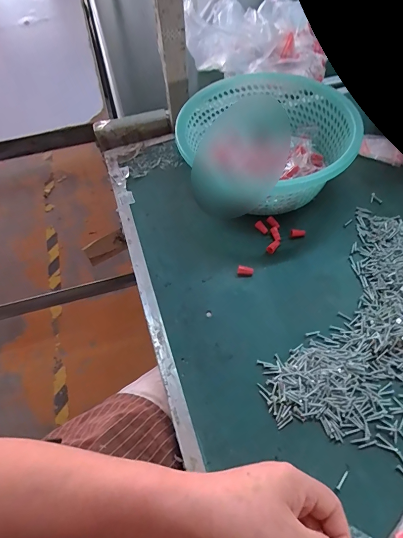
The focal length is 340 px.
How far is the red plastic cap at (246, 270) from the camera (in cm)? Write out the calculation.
Edges: (237, 269), (253, 273)
Real span ≈ 2.4 cm
Span in the image = sqrt((253 - 237)^2 + (273 - 269)^2) = 16 px
Distance = focal length * real span / span in the image = 340 * 2.4 / 16 = 51.0 cm
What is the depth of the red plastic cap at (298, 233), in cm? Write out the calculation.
Edges: (289, 233), (305, 233)
Real span ≈ 2.5 cm
Span in the image = 305 - 289 = 16 px
Distance = focal length * real span / span in the image = 340 * 2.5 / 16 = 53.1 cm
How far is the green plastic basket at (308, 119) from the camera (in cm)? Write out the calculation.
Edges: (174, 138), (363, 138)
Real span ≈ 31.9 cm
Span in the image = 363 - 174 = 189 px
Distance = focal length * real span / span in the image = 340 * 31.9 / 189 = 57.4 cm
